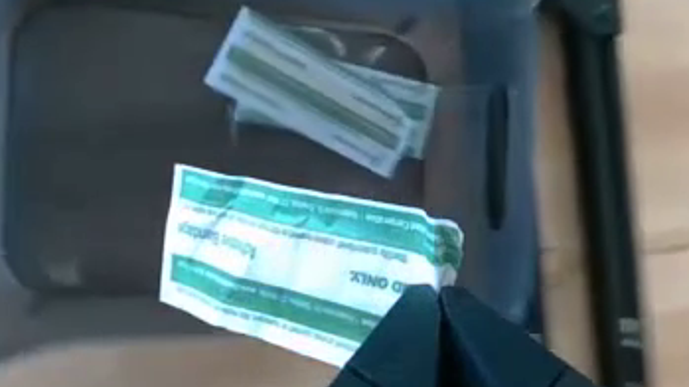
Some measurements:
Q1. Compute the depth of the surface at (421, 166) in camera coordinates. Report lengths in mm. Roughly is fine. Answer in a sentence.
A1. The distance between the lens and the surface at (421, 166) is 298 mm.

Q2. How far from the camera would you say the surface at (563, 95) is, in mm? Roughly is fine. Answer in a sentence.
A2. The surface at (563, 95) sits 314 mm from the camera.

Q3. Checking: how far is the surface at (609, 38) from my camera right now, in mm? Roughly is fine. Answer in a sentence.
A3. The surface at (609, 38) lies at roughly 307 mm from the camera.

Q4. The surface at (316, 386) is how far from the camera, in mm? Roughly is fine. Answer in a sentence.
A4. From the lens, the surface at (316, 386) is about 288 mm away.

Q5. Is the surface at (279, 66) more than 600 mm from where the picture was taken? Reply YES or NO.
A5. NO

